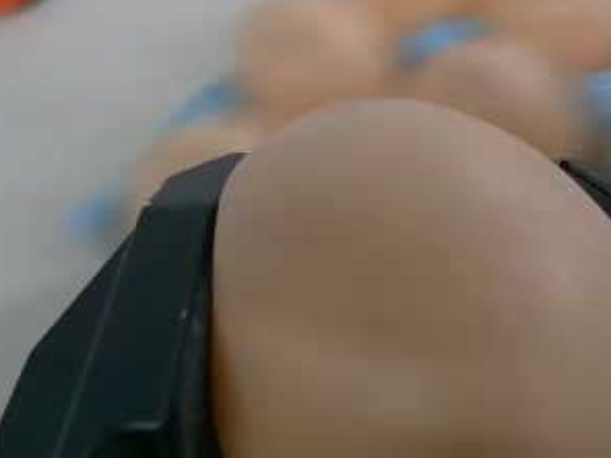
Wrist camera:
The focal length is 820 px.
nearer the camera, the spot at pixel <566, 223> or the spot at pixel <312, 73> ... spot at pixel <566, 223>
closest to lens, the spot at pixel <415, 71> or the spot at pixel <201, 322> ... spot at pixel <201, 322>
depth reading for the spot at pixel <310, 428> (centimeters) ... 6.5
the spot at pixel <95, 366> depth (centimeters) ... 6.5
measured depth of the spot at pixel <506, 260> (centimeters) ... 6.4
